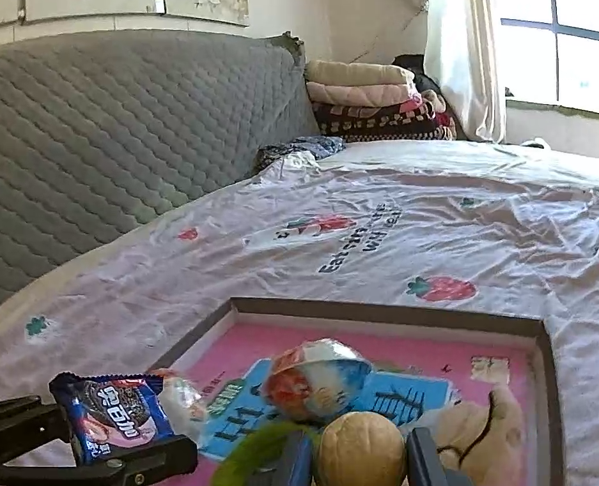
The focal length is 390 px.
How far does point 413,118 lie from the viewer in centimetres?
178.7

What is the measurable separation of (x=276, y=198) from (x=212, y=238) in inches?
8.53

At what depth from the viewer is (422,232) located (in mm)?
558

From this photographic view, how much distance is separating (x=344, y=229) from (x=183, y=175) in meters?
0.678

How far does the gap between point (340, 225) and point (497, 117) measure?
7.166 feet

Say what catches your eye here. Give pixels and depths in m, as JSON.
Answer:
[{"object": "walnut", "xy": [360, 462], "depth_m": 0.092}]

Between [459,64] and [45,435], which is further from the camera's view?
[459,64]

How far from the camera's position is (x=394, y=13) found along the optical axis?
7.808 feet

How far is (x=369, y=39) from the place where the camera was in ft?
8.244

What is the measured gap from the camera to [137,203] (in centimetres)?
95.1

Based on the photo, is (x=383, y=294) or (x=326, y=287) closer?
(x=383, y=294)

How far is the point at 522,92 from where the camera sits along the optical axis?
2676 millimetres

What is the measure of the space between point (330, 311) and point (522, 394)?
187 millimetres

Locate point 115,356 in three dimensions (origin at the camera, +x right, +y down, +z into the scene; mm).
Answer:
(-198, 106, 371)

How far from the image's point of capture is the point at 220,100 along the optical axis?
4.195 feet

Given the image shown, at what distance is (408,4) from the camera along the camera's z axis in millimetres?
2314

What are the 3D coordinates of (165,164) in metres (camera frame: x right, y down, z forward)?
(-0.376, -0.233, 1.049)

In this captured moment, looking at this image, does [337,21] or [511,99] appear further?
[337,21]
